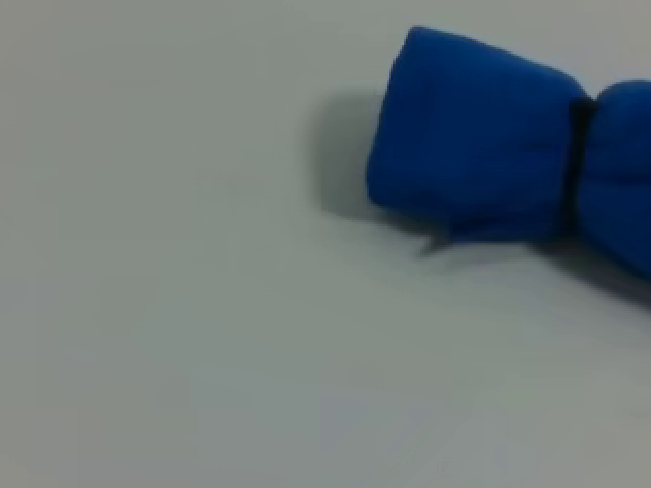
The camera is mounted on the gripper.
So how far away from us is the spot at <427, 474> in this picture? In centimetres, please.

39 centimetres

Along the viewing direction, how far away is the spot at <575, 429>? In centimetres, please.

40 centimetres

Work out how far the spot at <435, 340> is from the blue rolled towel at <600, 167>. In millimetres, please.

81 millimetres

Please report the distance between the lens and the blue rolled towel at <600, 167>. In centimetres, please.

43 centimetres

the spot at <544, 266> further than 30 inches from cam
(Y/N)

N

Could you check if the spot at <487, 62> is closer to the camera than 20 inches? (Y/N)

Y

